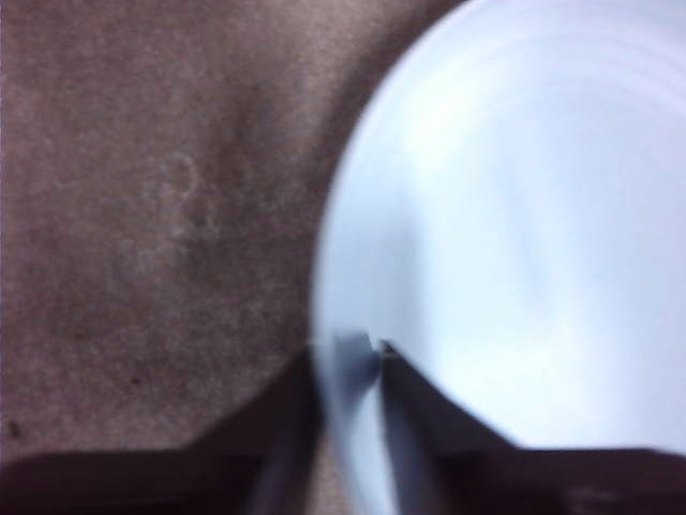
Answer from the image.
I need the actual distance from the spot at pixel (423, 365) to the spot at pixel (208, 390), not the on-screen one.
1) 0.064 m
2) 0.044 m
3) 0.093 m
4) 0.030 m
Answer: 1
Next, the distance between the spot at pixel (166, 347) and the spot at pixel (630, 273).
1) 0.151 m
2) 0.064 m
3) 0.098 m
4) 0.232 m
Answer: 1
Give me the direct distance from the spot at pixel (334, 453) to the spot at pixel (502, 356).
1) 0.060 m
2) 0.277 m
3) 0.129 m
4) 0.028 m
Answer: 1
